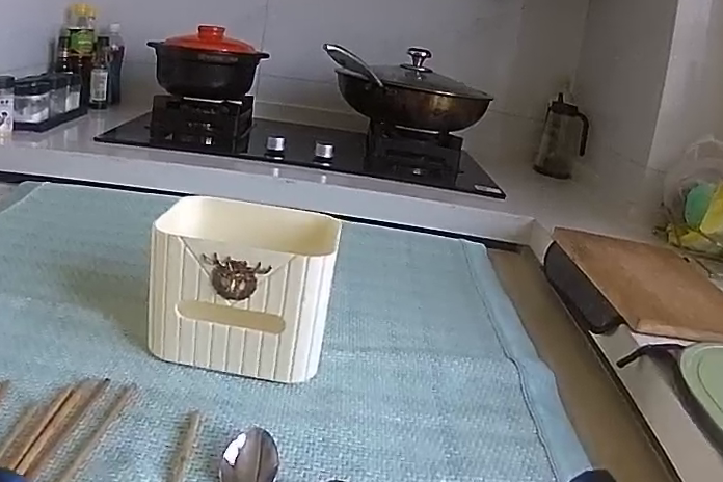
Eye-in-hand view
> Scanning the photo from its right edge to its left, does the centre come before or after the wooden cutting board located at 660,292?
after
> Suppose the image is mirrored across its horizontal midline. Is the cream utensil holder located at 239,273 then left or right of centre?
left
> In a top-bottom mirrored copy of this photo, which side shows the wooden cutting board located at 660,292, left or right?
right
